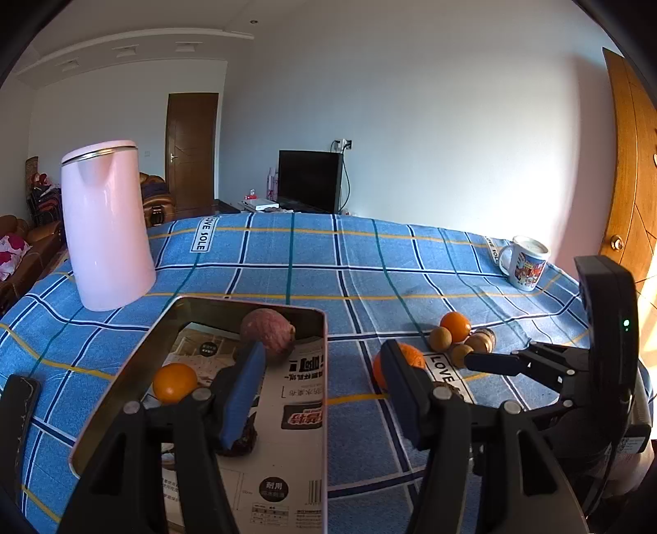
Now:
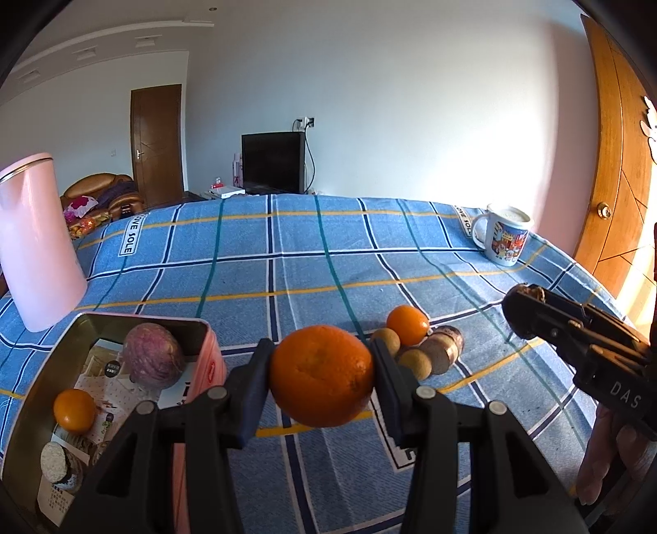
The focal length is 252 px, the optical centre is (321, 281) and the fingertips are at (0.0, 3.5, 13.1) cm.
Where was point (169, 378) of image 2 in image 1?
[286, 354]
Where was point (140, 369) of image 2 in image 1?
[265, 344]
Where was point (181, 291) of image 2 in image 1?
[264, 289]
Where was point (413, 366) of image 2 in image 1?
[462, 354]
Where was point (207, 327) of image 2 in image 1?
[324, 315]
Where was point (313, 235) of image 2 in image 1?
[372, 253]
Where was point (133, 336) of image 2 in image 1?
[258, 317]
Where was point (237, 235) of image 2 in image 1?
[308, 246]
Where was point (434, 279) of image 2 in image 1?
[469, 297]
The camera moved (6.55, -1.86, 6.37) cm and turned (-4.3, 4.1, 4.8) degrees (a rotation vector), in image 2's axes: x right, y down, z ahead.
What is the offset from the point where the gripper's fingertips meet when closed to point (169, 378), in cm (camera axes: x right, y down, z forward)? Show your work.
Match in image 1: (286, 354)
Lens distortion: too large to triangulate
Estimated depth ≈ 14.1 cm
Right of the camera ≈ -10.5 cm
Down from the camera ≈ 6.7 cm
Offset = (right, down, depth) − fingertips = (-10.5, 6.7, 14.1) − (0.0, 3.5, 13.1) = (-10.5, 3.2, 1.0) cm
If I closed now, would that point be between the fingertips? no
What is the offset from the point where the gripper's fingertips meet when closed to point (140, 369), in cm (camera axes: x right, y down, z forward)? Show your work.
Match in image 1: (265, 344)
Lens distortion: too large to triangulate
Estimated depth ≈ 12.8 cm
Right of the camera ≈ -12.0 cm
Down from the camera ≈ 5.8 cm
Offset = (right, down, depth) − fingertips = (-12.0, 5.8, 12.8) − (0.0, 3.5, 13.1) = (-12.0, 2.3, -0.3) cm
If I closed now, would that point be between the fingertips? no
